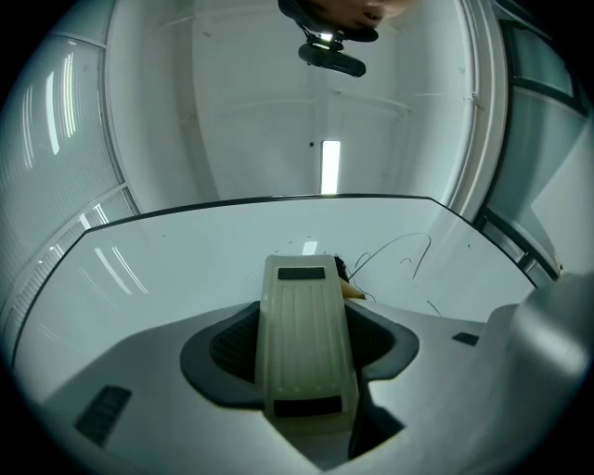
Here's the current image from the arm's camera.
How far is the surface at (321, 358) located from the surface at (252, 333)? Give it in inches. That's roughly 1.9 inches.
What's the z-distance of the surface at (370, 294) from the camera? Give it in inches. Roughly 4.8 inches.
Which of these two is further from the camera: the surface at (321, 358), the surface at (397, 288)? the surface at (397, 288)
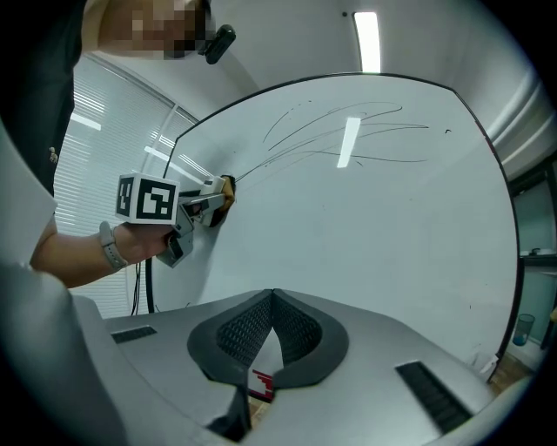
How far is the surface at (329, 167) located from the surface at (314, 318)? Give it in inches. That's roughly 8.9 inches.
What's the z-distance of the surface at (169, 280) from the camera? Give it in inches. Roughly 12.7 inches.
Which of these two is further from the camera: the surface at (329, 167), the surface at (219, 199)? the surface at (219, 199)
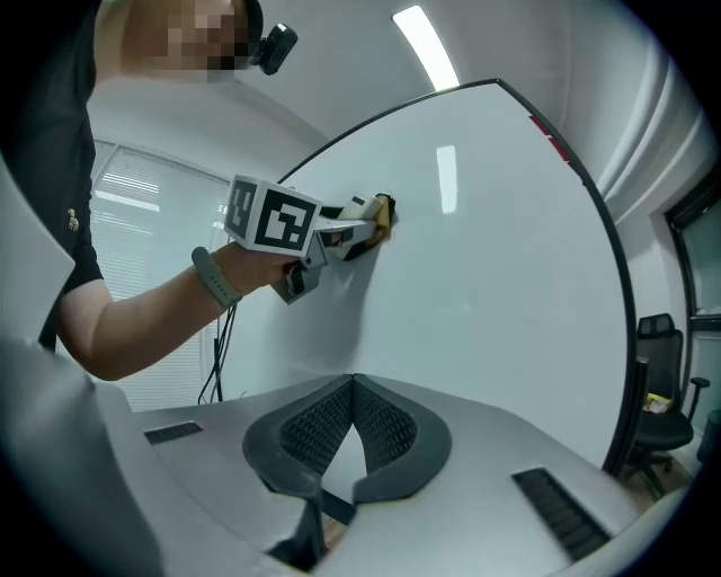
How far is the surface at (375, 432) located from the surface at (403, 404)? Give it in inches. That's roughly 1.1 inches.
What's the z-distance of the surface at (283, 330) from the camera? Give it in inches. Roughly 14.8 inches.
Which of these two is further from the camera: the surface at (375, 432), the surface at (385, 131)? the surface at (385, 131)
